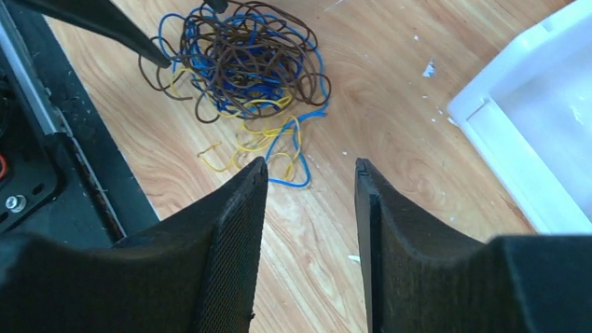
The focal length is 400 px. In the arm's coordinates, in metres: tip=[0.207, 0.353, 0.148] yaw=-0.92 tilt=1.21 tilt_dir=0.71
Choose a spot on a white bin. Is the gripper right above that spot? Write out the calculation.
White bin: at (588, 114)
Where the gripper would land: (354, 208)
Gap right in the picture ~ 0.157 m
Gap up in the picture ~ 0.056 m
Picture right, in the arm's axes = (cos(yaw), sin(yaw)) = (cos(-0.92), sin(-0.92)) = (0.606, -0.796)
Picture up, in the arm's axes = (-sin(yaw), cos(yaw)) = (0.796, 0.606)
Move = gap right * picture right + gap up * picture up = 0.157 * (0.606, -0.796) + 0.056 * (0.796, 0.606) = (0.140, -0.091) m
Goal = tip + move = (0.207, 0.353) + (0.140, -0.091) = (0.347, 0.262) m
Length of the move = sqrt(0.140**2 + (-0.091)**2) = 0.167 m
Lined up (within 0.02 m)? 0.167 >= 0.02, so no
